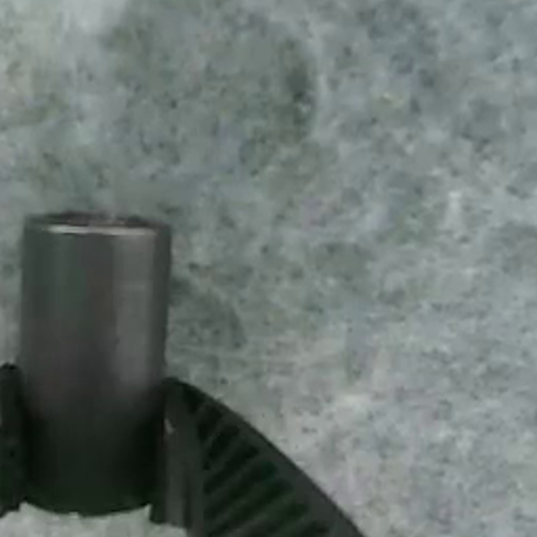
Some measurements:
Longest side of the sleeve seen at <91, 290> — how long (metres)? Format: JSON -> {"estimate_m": 0.037}
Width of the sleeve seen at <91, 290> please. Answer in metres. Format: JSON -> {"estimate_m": 0.019}
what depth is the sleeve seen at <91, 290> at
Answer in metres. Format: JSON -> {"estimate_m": 0.114}
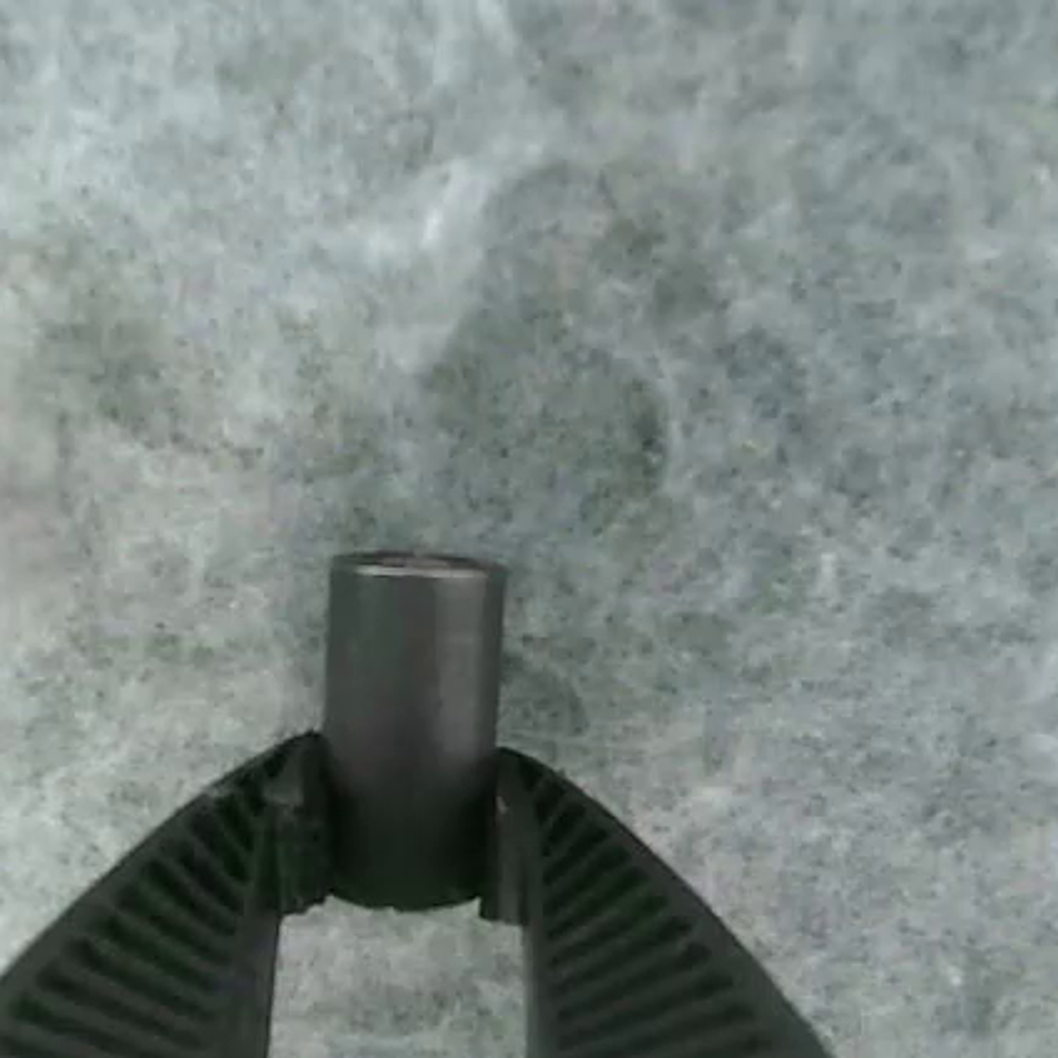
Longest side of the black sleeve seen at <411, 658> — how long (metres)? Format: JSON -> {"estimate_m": 0.037}
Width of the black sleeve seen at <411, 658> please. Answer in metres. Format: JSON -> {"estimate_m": 0.018}
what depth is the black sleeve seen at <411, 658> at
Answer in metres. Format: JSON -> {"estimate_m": 0.114}
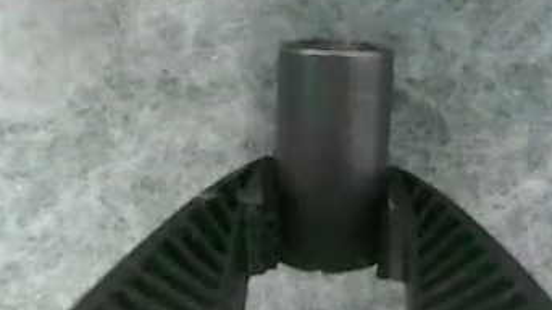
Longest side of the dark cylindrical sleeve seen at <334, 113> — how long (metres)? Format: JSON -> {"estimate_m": 0.037}
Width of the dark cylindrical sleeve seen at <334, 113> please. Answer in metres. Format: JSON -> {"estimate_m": 0.019}
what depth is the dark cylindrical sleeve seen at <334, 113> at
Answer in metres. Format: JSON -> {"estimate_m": 0.114}
